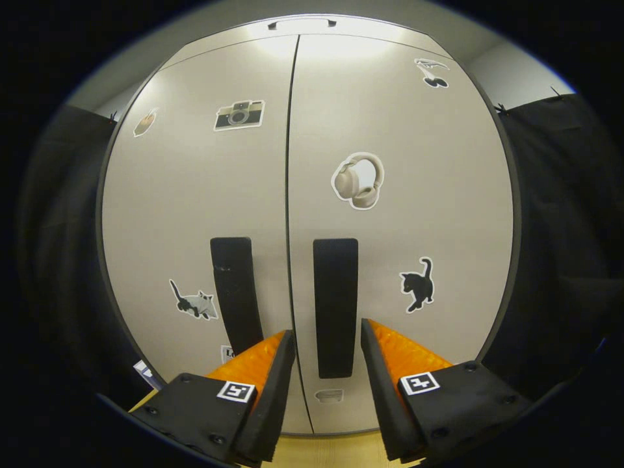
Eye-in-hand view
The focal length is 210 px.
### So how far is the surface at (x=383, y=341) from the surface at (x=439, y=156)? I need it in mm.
The Euclidean distance from the surface at (x=383, y=341) to the surface at (x=439, y=156) measures 196 mm.

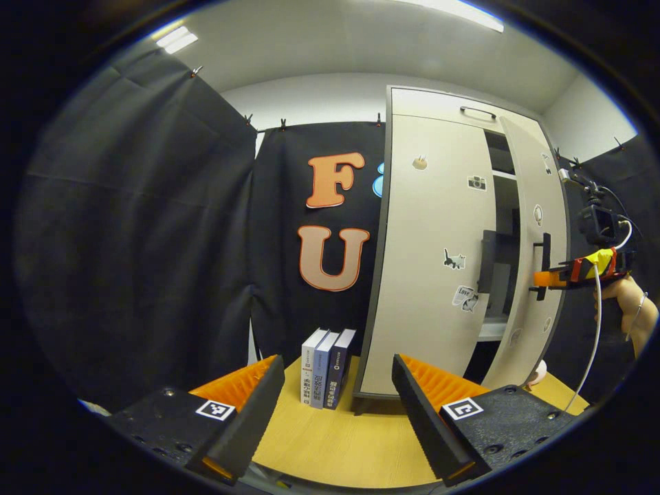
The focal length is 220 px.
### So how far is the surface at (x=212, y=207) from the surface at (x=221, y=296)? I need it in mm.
The Euclidean distance from the surface at (x=212, y=207) to the surface at (x=221, y=296) measures 451 mm.

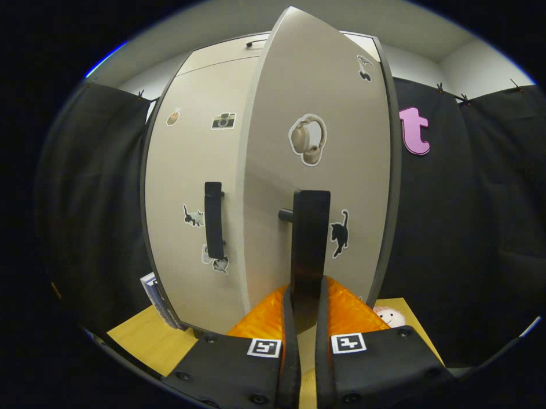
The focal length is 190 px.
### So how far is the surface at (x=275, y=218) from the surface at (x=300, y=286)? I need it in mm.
The Euclidean distance from the surface at (x=275, y=218) to the surface at (x=300, y=286) measures 56 mm.

